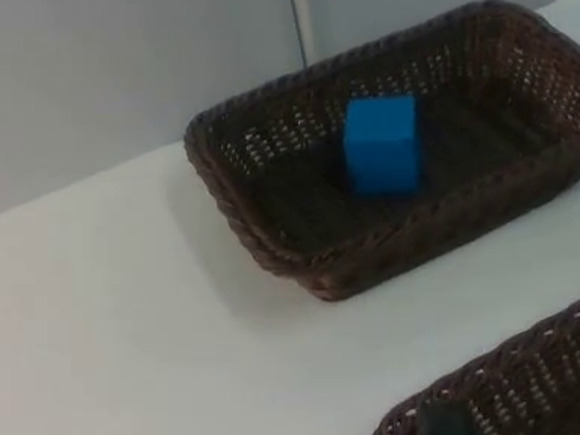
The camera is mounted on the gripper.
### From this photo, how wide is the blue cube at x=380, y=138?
Around 5.1 cm, I'd say.

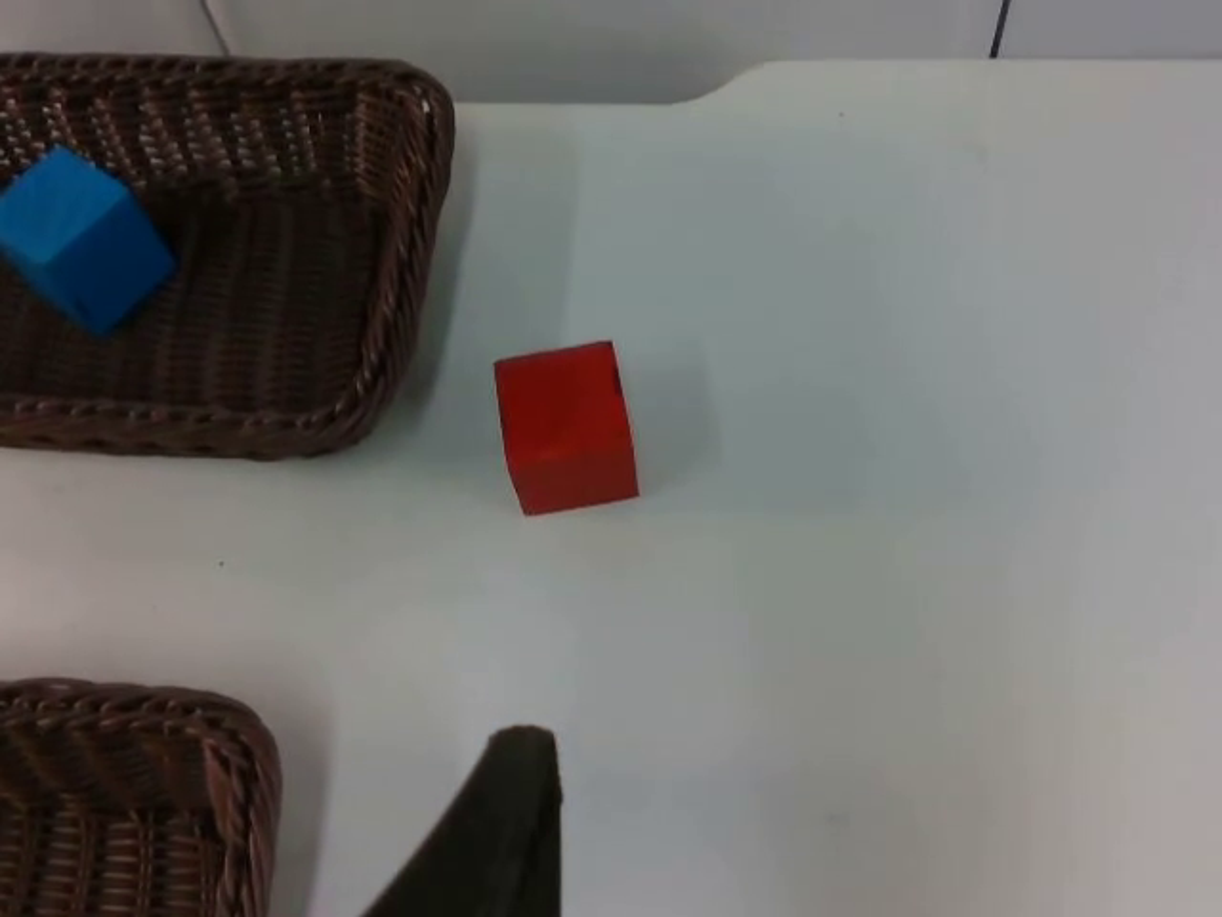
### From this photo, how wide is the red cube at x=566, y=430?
Around 4.9 cm, I'd say.

